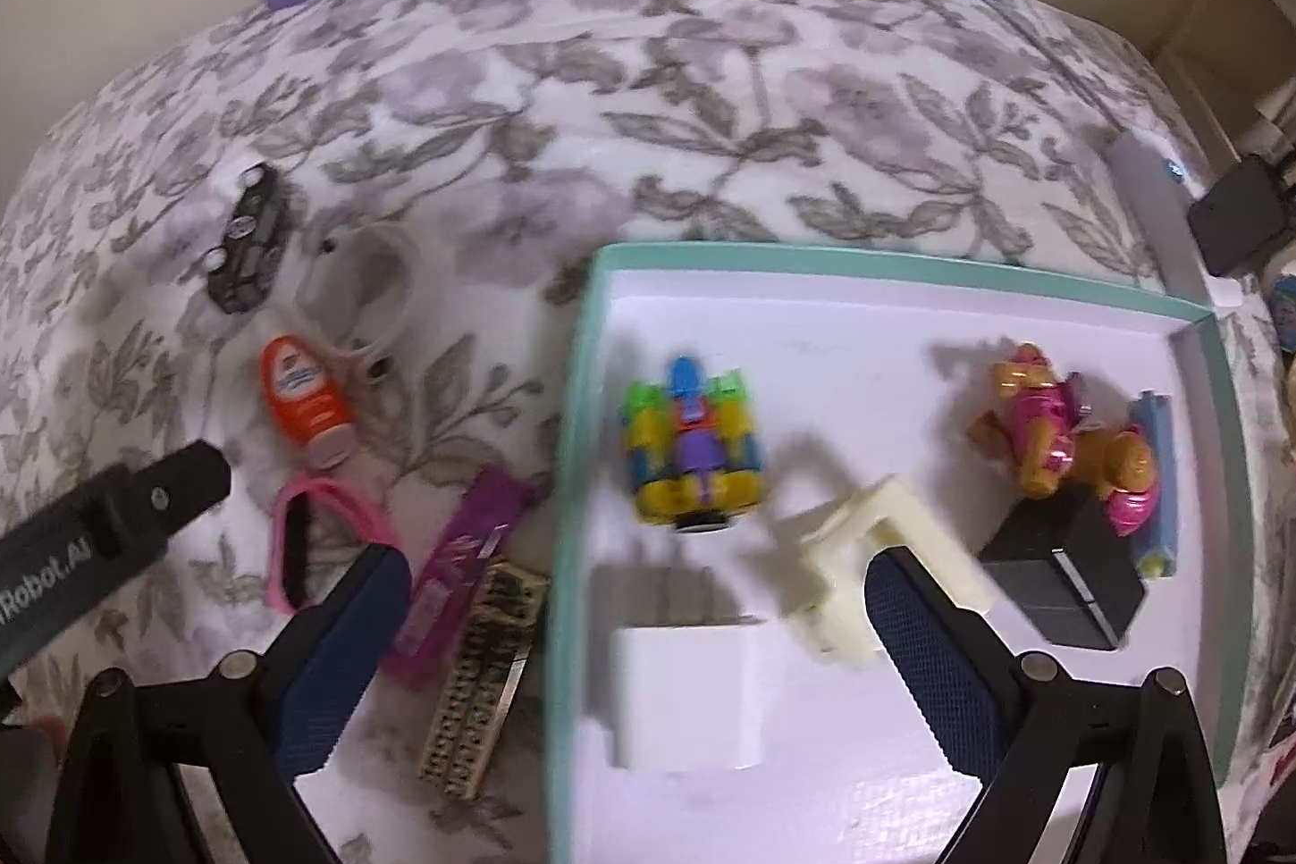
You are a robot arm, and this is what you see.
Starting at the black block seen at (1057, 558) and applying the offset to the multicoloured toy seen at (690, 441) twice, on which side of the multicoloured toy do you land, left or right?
Left
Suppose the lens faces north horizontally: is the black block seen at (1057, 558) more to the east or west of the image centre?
East
